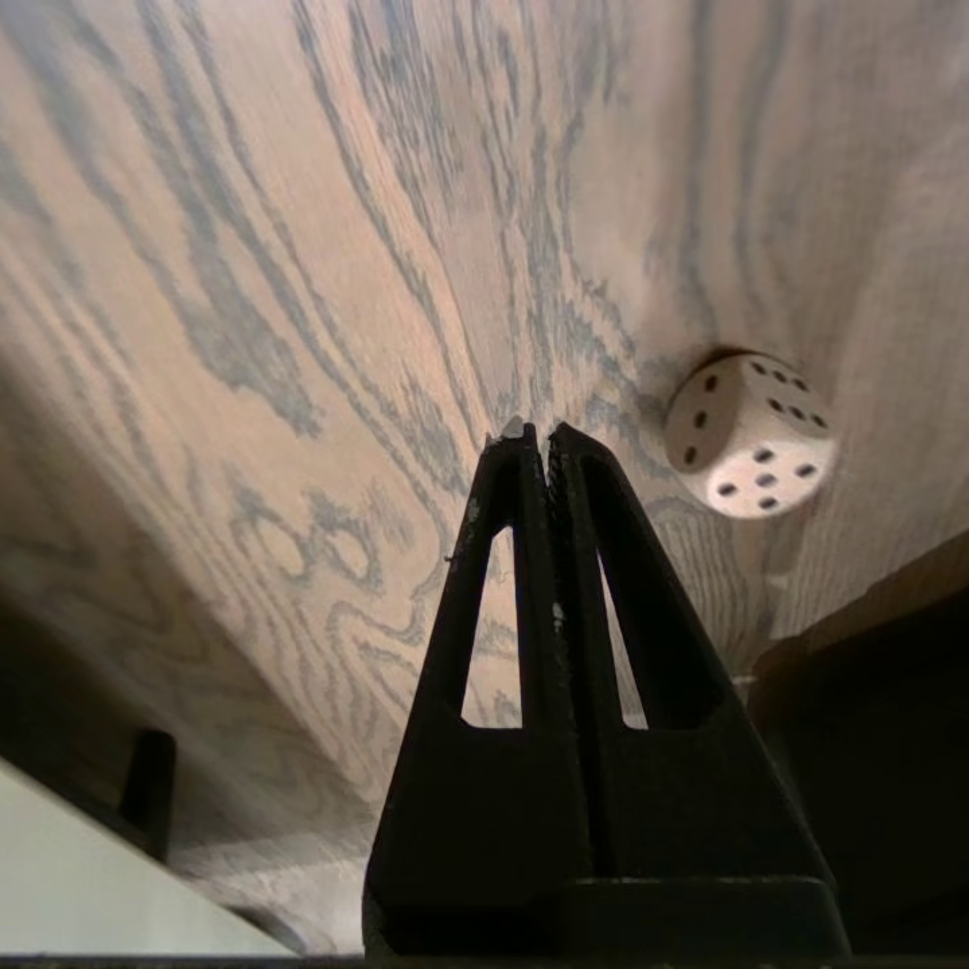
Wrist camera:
What's the actual width across the dice?
6.4 cm
Can you tell how far the dice is from the camera?
32.5 cm
